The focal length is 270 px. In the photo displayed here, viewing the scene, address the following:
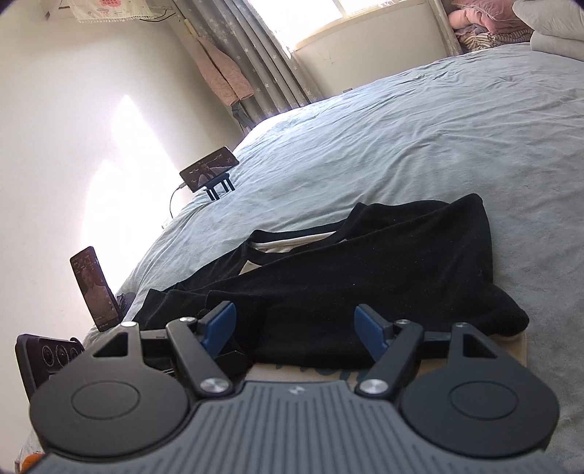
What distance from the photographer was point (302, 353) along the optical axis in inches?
7.43

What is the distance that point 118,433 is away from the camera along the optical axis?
1.40 inches

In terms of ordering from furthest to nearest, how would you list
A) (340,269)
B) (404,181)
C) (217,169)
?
(217,169), (404,181), (340,269)

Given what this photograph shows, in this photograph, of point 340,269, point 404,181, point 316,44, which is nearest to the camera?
point 340,269

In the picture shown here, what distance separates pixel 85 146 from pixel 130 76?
72.4 centimetres

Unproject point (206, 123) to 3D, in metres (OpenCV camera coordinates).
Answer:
(-0.743, -0.999, 2.041)

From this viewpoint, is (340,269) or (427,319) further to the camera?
(340,269)

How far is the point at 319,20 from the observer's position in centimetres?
176.7

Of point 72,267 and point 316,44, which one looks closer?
point 72,267

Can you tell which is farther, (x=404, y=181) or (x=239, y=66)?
(x=239, y=66)

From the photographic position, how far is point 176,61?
1830 mm

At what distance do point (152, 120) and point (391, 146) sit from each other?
1702 mm

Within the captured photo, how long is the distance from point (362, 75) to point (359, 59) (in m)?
0.149

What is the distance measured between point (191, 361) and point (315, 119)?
3.346 feet

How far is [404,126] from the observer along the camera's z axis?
47.3 cm

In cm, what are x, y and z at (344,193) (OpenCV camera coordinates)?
(7.0, -6.8, 37.3)

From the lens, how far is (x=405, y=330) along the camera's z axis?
86 mm

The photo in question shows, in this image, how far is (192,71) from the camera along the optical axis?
78.62 inches

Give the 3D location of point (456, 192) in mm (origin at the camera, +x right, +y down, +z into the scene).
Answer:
(174, -53, 251)

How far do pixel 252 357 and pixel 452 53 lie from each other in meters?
2.422

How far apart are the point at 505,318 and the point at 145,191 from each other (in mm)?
1642

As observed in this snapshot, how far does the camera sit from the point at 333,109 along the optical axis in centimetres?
96.8

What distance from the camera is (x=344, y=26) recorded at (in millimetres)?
1691
